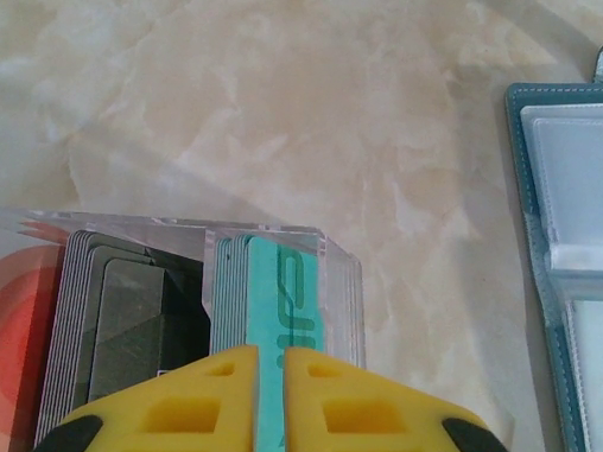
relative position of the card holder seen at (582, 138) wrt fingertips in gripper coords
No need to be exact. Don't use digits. Right: thirteen centimetres; up: one centimetre; forward: eleven centimetres.
